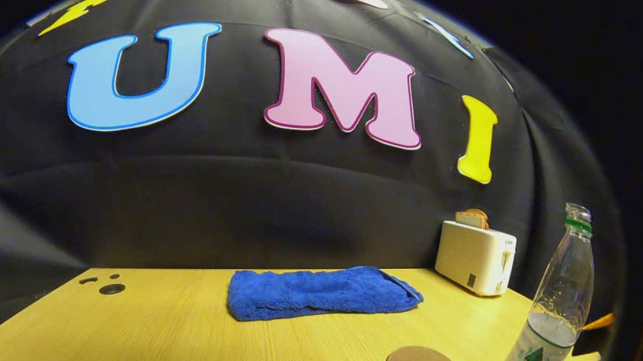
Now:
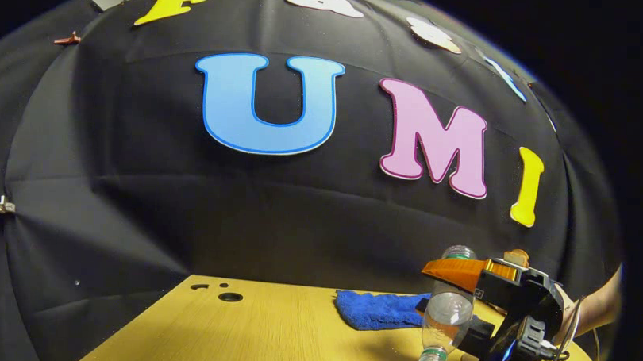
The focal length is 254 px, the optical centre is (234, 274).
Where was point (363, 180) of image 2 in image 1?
[247, 138]
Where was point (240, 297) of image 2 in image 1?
[122, 288]
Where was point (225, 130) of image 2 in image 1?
[85, 113]
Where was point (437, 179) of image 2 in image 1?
[347, 128]
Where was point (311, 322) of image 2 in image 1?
[186, 313]
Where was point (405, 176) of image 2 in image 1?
[300, 127]
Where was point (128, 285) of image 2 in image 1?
[29, 287]
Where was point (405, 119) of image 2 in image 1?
[296, 64]
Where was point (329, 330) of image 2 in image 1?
[203, 323]
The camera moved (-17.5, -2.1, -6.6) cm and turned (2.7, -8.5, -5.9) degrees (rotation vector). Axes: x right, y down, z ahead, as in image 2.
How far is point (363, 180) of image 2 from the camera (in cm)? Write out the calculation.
Same point in image 1: (247, 138)
Lens distortion: too large to triangulate
Depth by eye ~ 47.1 cm
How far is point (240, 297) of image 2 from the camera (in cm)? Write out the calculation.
Same point in image 1: (122, 288)
Lens distortion: too large to triangulate
Depth by eye ~ 57.3 cm
